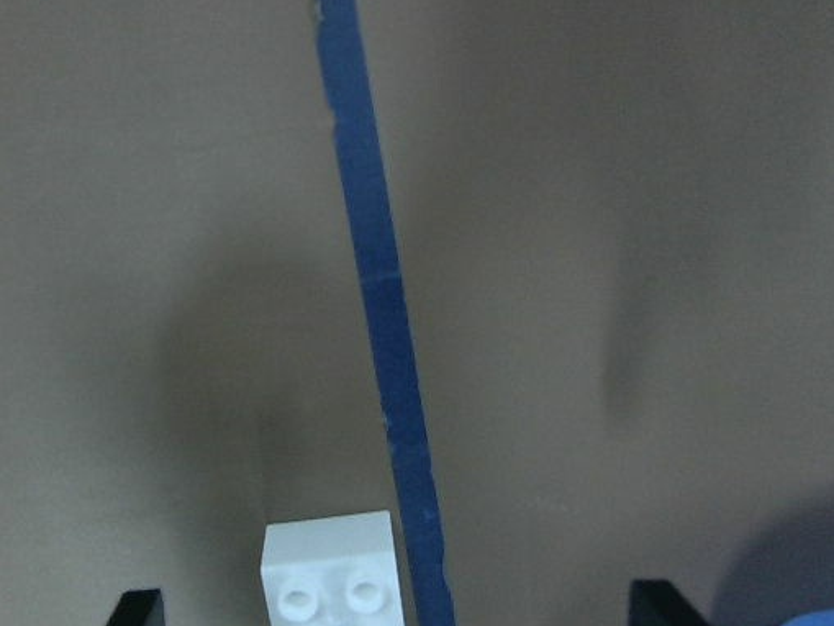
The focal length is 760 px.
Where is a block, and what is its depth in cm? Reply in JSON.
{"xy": [330, 571], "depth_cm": 18.2}
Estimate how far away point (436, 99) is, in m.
0.168
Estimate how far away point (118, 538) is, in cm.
19.8
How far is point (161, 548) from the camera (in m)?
0.199
